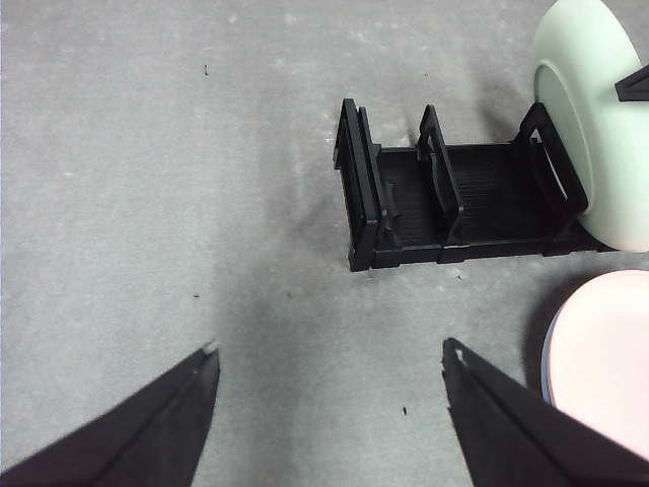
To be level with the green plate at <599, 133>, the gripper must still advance 0.20 meters.
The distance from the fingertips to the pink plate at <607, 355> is 0.33 meters.
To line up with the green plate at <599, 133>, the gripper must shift right.
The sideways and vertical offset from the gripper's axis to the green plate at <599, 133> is 0.17 meters to the right and 0.03 meters up.
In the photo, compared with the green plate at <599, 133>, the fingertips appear lower.
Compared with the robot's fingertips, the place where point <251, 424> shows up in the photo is lower.
